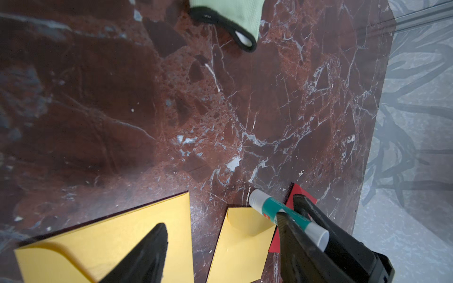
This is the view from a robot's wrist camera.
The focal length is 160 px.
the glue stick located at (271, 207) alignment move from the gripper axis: 2.1 in to the right, 2.4 in down
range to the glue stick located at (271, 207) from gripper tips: 4.2 in
